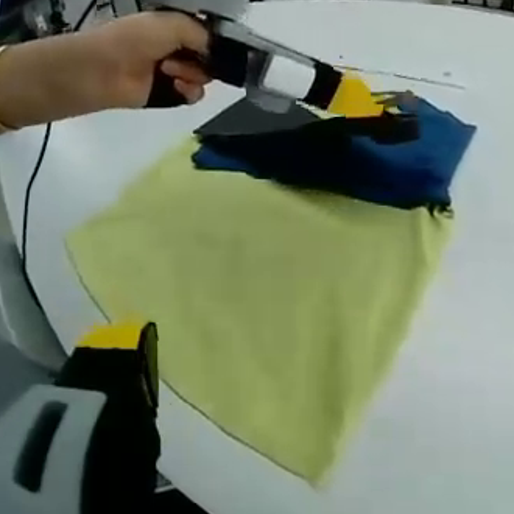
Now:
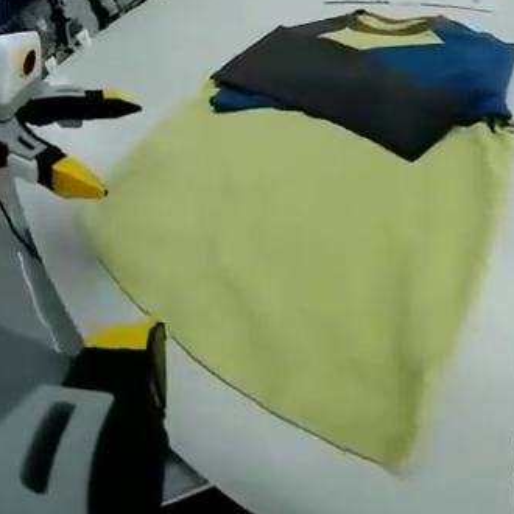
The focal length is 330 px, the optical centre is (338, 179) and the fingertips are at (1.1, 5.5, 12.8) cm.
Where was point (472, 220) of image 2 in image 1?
[398, 295]
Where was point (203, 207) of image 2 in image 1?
[179, 258]
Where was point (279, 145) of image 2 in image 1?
[248, 207]
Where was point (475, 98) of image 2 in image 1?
[423, 182]
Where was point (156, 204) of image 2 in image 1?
[137, 246]
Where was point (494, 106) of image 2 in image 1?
[437, 193]
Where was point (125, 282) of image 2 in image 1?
[104, 306]
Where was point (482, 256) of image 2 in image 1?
[401, 326]
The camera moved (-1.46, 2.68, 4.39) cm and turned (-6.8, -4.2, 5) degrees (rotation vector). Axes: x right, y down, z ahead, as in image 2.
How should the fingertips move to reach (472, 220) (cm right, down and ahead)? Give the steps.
Same point in image 1: (398, 295)
Lens distortion: too large to triangulate
Estimated depth ≈ 18.3 cm
Right of the camera ≈ 7.9 cm
Down from the camera ≈ 2.4 cm
From the fingertips = (right, down, depth) - fingertips = (7.9, 2.4, 18.3) - (1.1, 5.5, 12.8) = (6.8, -3.1, 5.5) cm
If I closed now, would that point be between the fingertips? no
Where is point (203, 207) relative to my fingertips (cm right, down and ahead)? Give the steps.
Same point in image 1: (179, 258)
Lens distortion: too large to triangulate
Estimated depth ≈ 23.7 cm
Right of the camera ≈ -10.4 cm
Down from the camera ≈ 2.2 cm
From the fingertips = (right, down, depth) - fingertips = (-10.4, 2.2, 23.7) - (1.1, 5.5, 12.8) = (-11.5, -3.3, 10.9) cm
If I closed now, would that point be between the fingertips? no
